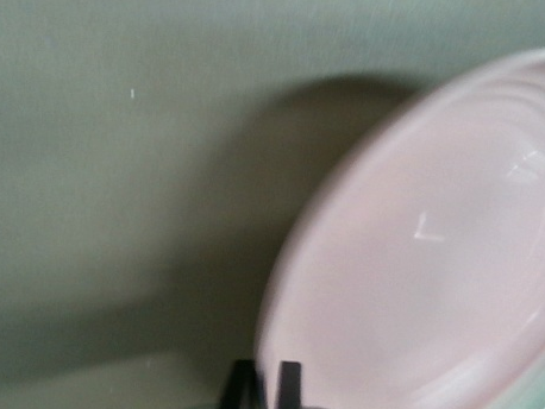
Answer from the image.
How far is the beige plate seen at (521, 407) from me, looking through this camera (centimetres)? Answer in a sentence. The beige plate seen at (521, 407) sits about 22.9 cm away.
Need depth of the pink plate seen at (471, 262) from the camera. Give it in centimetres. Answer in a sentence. I'd say 20.5 cm.
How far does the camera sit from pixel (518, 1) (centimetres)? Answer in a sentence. It's 20.4 cm away.
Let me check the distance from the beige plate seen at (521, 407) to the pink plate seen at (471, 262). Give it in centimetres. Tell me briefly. ~9.3 cm
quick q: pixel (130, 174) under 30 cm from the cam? yep
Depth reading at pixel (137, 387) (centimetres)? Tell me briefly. Approximately 20.8 cm.
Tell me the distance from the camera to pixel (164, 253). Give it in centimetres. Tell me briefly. About 19.4 cm.
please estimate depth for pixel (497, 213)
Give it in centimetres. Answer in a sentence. I'd estimate 19.9 cm.
